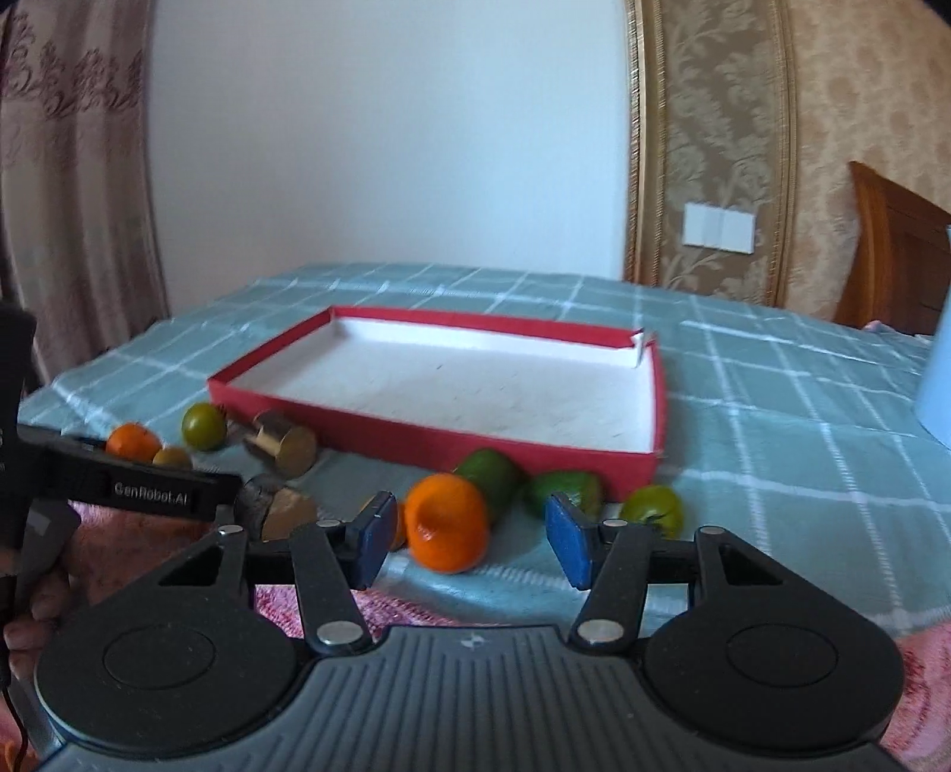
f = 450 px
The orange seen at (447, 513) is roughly 4 cm across.
